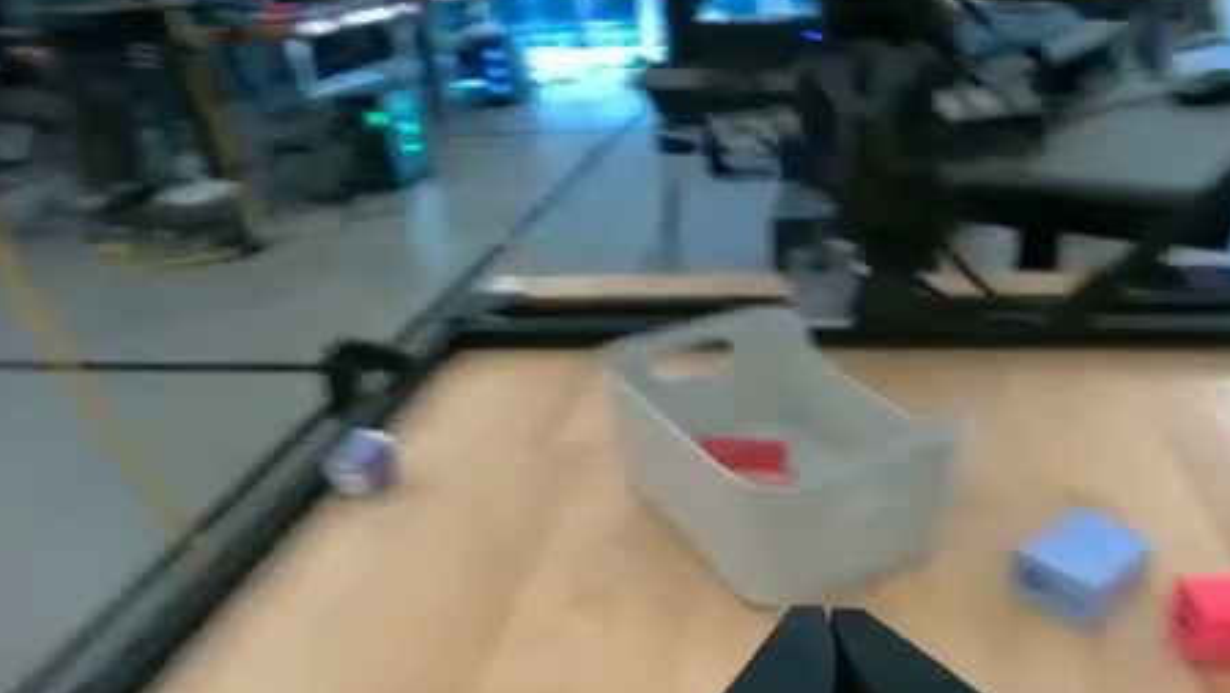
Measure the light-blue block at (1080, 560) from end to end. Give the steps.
Real size: about 6.0 cm
Endpoints: (1039, 605), (1116, 522)
Size in the image = sqrt((1116 - 1039)^2 + (605 - 522)^2) = 113 px
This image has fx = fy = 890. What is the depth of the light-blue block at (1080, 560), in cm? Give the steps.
Distance from the camera = focal length * real size / size in the image = 890 * 6.0 / 113 = 47.3 cm
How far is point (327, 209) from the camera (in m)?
4.37
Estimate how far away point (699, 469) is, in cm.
45.0
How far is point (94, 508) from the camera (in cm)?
214.1
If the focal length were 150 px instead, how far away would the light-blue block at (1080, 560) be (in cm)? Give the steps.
Distance from the camera = focal length * real size / size in the image = 150 * 6.0 / 113 = 8.0 cm
